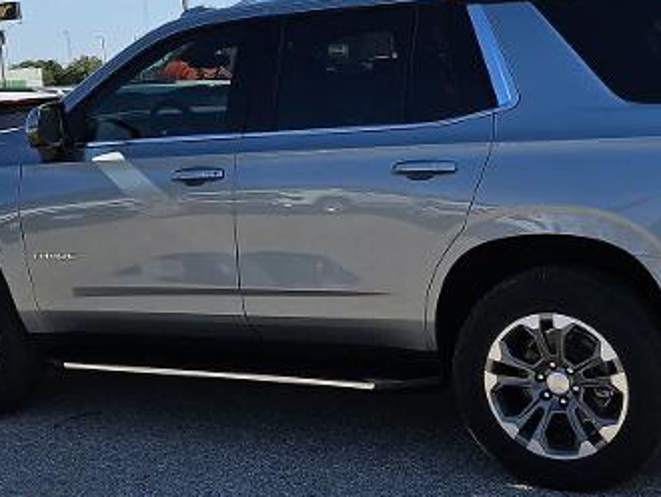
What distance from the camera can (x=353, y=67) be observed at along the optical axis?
15.7ft

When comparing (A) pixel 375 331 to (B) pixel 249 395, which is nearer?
(A) pixel 375 331

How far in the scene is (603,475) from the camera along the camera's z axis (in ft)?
14.2

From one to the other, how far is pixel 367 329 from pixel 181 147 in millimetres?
1141

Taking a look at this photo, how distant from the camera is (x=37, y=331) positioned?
18.6ft

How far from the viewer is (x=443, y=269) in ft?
14.7

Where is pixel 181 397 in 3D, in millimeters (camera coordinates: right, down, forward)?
(-750, 751, 6121)

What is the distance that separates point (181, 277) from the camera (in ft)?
16.8

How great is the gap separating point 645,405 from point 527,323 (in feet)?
1.67

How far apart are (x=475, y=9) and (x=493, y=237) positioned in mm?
913

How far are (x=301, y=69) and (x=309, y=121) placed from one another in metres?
0.25

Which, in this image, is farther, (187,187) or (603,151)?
(187,187)

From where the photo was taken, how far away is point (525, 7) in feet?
14.6

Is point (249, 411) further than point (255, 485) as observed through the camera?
Yes

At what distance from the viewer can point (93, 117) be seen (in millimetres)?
5419

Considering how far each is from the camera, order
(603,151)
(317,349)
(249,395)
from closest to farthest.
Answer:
(603,151) → (317,349) → (249,395)

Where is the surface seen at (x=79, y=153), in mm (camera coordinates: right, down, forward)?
(-1114, -425, 5374)

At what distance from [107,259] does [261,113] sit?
973mm

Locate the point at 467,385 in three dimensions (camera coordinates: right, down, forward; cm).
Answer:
(52, 51, 448)

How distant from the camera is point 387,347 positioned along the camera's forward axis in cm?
473

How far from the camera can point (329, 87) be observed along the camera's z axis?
4828 millimetres

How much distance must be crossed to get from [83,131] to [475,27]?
1912mm

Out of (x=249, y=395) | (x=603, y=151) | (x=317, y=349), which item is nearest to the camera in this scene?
(x=603, y=151)
